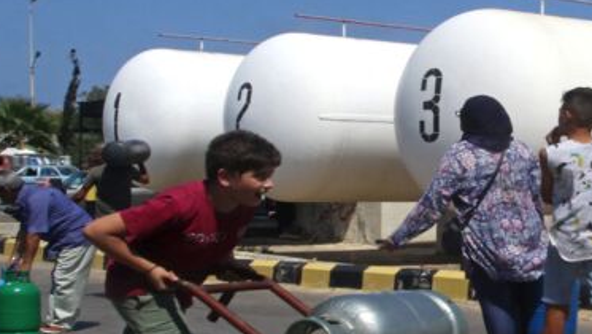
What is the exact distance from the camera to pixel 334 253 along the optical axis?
55.9ft

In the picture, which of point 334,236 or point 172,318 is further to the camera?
point 334,236

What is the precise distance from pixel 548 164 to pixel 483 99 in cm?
49

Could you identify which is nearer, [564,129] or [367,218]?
[564,129]

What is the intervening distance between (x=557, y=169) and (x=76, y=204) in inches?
223

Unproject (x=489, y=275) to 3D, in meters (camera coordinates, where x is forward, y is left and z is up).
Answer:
(5.43, -0.77, -0.43)

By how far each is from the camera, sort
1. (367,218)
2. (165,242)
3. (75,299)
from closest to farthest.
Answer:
(165,242) < (75,299) < (367,218)

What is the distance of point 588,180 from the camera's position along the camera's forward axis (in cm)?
570

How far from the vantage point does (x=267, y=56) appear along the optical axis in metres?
16.2

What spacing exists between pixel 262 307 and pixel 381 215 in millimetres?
7152

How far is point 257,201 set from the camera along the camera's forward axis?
4573 mm

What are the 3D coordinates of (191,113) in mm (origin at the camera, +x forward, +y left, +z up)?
(19220, 1457, 741)

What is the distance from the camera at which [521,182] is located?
18.0 feet

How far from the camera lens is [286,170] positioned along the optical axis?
15647 millimetres

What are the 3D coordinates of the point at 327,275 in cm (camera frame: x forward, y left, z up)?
(1263, -29, -100)

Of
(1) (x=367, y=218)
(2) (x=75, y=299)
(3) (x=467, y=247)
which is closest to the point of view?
(3) (x=467, y=247)

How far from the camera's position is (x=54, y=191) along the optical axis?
995 centimetres

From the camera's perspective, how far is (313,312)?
4409 mm

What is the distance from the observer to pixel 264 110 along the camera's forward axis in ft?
52.0

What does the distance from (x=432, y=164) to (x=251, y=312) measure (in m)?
3.12

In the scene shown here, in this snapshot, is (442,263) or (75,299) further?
(442,263)

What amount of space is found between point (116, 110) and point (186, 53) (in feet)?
4.35

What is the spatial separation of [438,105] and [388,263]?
3490 mm
